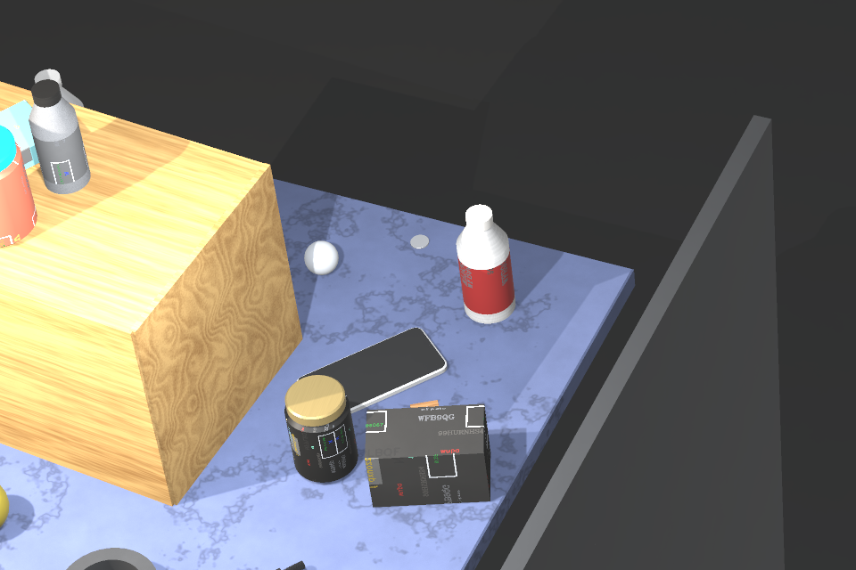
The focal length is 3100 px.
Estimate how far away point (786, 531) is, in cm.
415.8
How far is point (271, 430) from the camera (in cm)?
343.1
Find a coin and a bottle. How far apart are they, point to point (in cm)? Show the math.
Coin: pixel (419, 241), depth ~ 361.5 cm
Bottle: pixel (485, 267), depth ~ 345.0 cm
Difference in the image plane ~ 8.0 cm
Depth difference = 361.5 - 345.0 = 16.5 cm
Distance = sqrt(difference in the image plane**2 + depth difference**2) = sqrt(8.0**2 + 16.5**2) = 18.3 cm
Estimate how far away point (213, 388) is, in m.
3.37
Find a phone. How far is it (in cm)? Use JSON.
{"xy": [385, 368], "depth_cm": 346.9}
